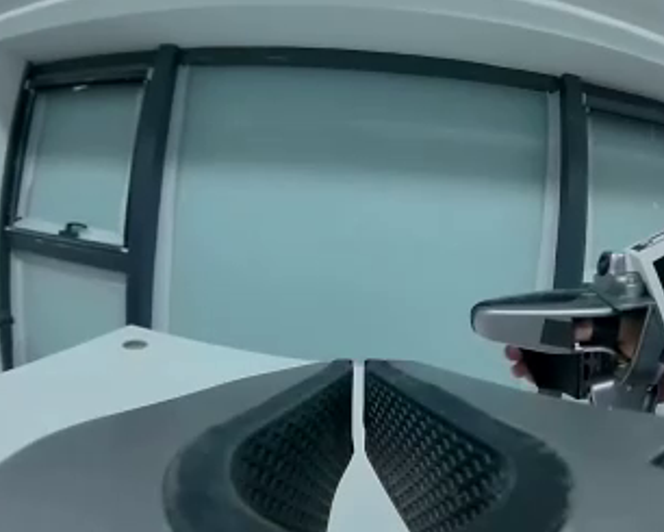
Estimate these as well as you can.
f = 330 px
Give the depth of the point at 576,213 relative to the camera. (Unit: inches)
43.0
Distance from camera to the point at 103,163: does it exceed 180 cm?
No.
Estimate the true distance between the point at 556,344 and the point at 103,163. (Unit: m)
1.732
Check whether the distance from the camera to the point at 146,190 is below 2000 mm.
Yes.
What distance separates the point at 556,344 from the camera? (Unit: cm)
21.2
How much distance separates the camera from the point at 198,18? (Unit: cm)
91.4
